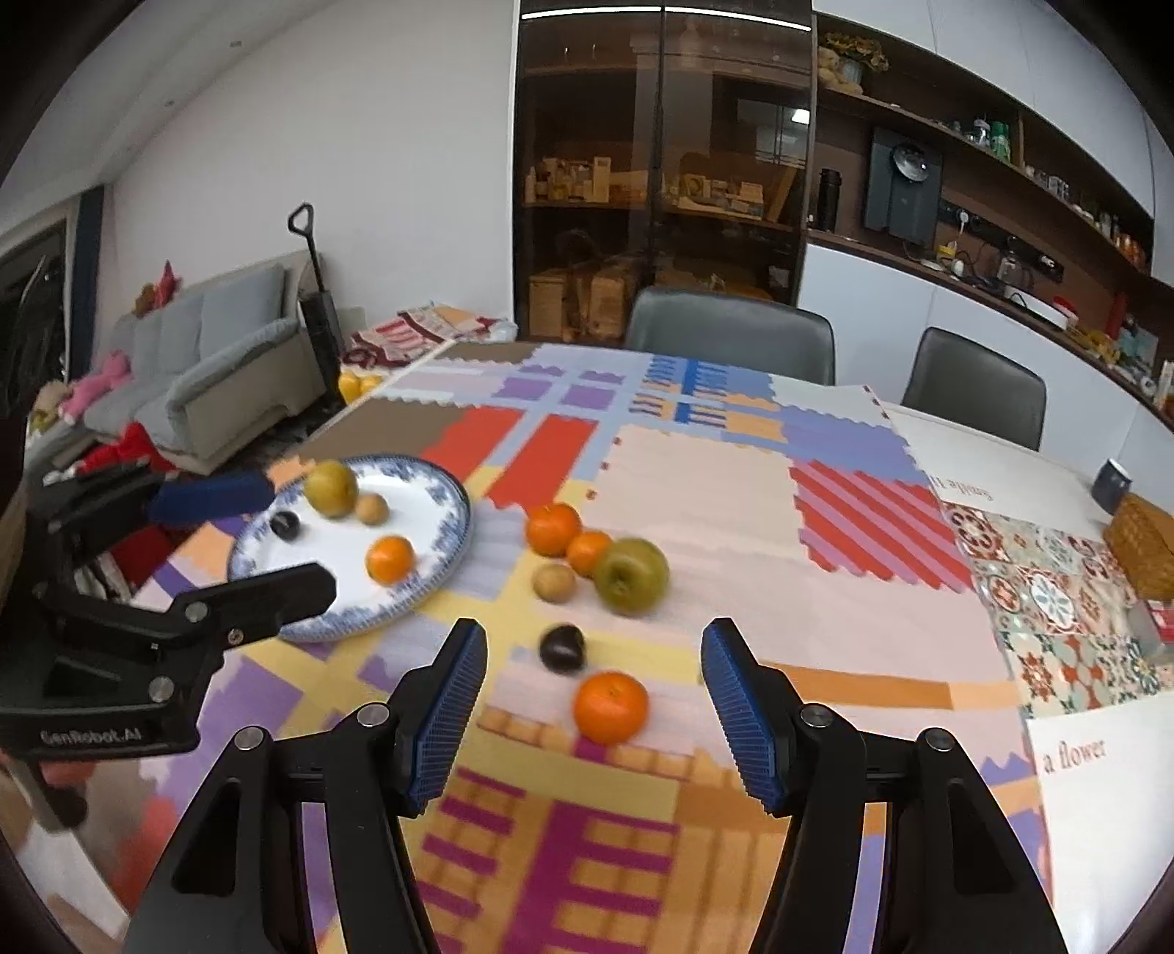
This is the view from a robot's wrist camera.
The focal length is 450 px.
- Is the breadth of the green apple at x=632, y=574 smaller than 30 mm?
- No.
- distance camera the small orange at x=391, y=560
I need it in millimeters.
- About 286 mm.
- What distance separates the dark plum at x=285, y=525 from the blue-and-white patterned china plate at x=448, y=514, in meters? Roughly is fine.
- About 0.15 m.
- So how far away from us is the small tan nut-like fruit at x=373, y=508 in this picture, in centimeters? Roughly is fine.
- About 33 cm.
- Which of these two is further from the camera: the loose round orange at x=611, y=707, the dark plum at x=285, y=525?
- The dark plum.
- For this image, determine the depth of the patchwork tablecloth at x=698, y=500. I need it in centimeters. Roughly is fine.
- About 39 cm.
